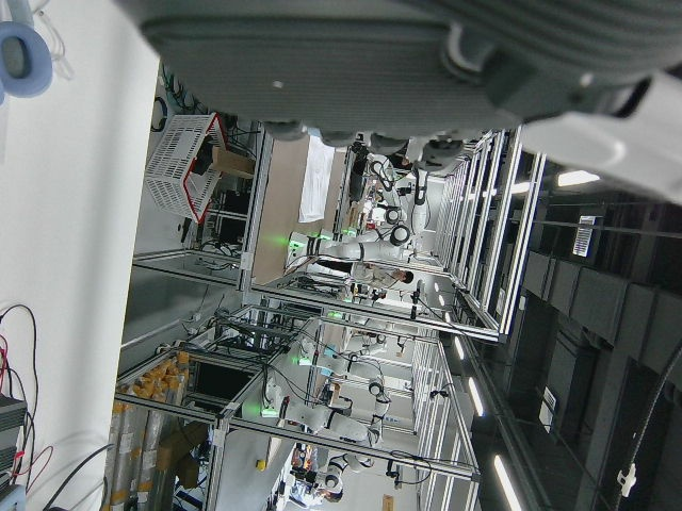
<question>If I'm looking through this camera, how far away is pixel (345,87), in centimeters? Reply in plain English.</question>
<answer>From the lens, pixel (345,87) is about 10.2 cm away.</answer>
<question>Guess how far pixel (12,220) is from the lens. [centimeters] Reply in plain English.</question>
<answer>The z-distance from the camera to pixel (12,220) is 84.4 cm.</answer>
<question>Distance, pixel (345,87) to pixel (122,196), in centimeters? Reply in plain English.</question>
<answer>The distance separating pixel (345,87) and pixel (122,196) is roughly 101.8 cm.</answer>
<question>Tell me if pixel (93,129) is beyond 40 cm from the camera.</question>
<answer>Yep</answer>
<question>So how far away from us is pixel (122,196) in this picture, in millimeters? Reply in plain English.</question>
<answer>The depth of pixel (122,196) is 1009 mm.</answer>
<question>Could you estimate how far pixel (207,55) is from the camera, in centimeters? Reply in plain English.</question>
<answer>The depth of pixel (207,55) is 10.0 cm.</answer>
